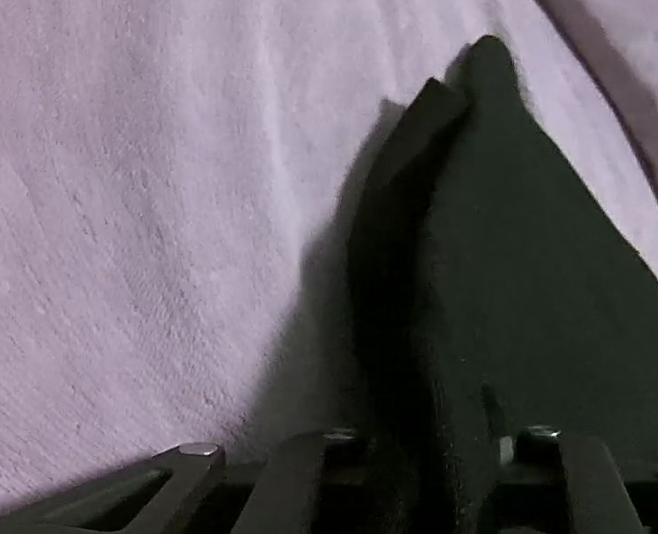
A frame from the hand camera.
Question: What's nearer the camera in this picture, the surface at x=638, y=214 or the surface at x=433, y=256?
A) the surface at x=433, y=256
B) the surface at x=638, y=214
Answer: A) the surface at x=433, y=256

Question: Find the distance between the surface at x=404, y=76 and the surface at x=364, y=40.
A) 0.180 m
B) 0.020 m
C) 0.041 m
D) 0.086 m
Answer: B) 0.020 m

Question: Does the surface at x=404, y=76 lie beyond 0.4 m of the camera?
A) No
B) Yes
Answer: A) No

